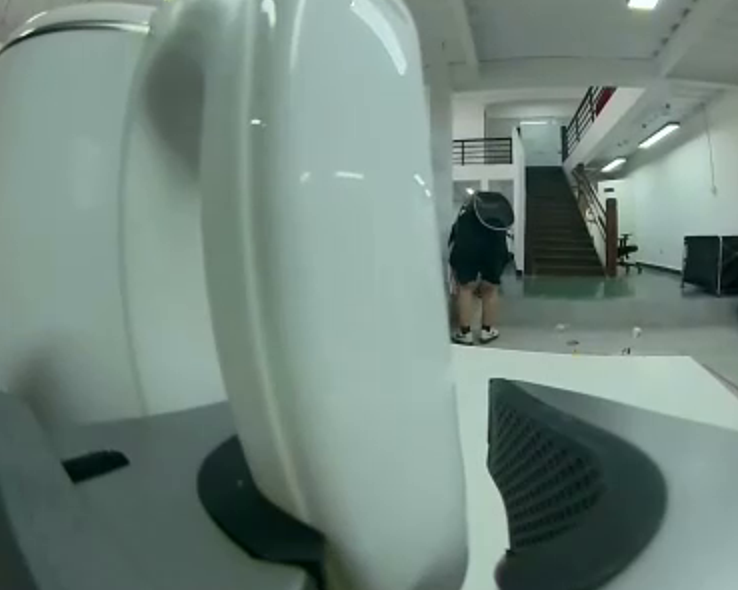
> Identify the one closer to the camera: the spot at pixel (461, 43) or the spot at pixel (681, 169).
spot at pixel (461, 43)
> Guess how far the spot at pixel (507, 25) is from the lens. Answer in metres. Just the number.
1.67
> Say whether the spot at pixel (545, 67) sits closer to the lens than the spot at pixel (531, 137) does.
Yes
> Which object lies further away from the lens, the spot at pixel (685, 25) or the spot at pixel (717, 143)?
spot at pixel (717, 143)
